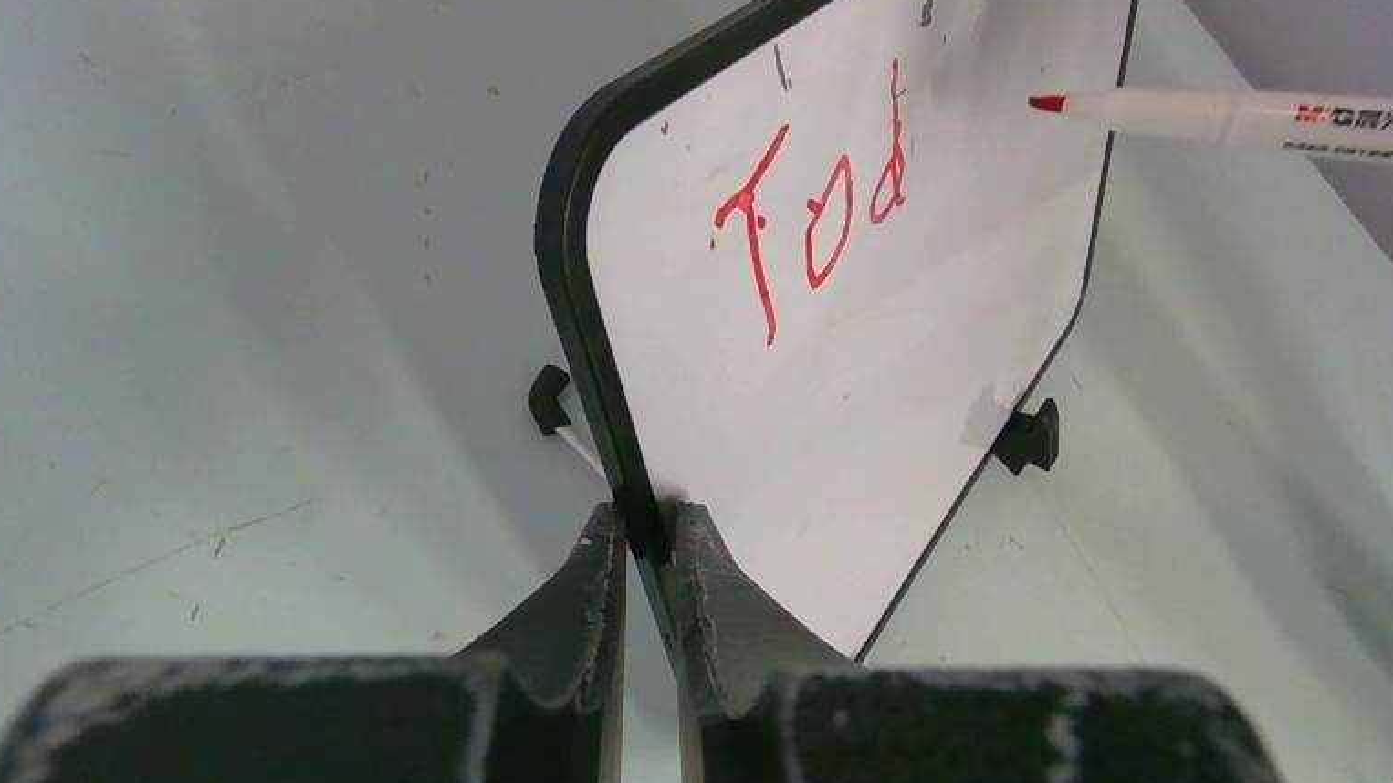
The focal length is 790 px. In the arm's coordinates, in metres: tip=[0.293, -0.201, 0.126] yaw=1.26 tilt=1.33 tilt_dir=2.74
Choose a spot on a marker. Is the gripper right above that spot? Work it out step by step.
Marker: pixel (1351, 128)
Spot straight below the gripper: (536, 643)
Gap right in the image: about 0.103 m
Gap up in the image: about 0.059 m
Image right, in the arm's axes = (cos(yaw), sin(yaw)) = (cos(1.26), sin(1.26)) = (0.306, 0.952)
Image up, in the arm's axes = (-sin(yaw), cos(yaw)) = (-0.952, 0.306)
Move = gap right * image right + gap up * image up = 0.103 * (0.306, 0.952) + 0.059 * (-0.952, 0.306) = (-0.025, 0.116) m
Target = tip + move = (0.293, -0.201) + (-0.025, 0.116) = (0.268, -0.085) m
Length of the move = sqrt((-0.025)^2 + 0.116^2) = 0.119 m
Lined up (within 0.02 m)? 0.119 >= 0.02, so no
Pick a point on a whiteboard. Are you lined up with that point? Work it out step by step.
Whiteboard: pixel (818, 205)
Spot straight below the gripper: (536, 643)
Gap right in the image: about 0.026 m
Gap up in the image: about 0.063 m
Image right, in the arm's axes = (cos(yaw), sin(yaw)) = (cos(1.26), sin(1.26)) = (0.306, 0.952)
Image up, in the arm's axes = (-sin(yaw), cos(yaw)) = (-0.952, 0.306)
Move = gap right * image right + gap up * image up = 0.026 * (0.306, 0.952) + 0.063 * (-0.952, 0.306) = (-0.052, 0.044) m
Target = tip + move = (0.293, -0.201) + (-0.052, 0.044) = (0.241, -0.157) m
Length of the move = sqrt((-0.052)^2 + 0.044^2) = 0.068 m
Lined up (within 0.02 m)? 0.068 >= 0.02, so no
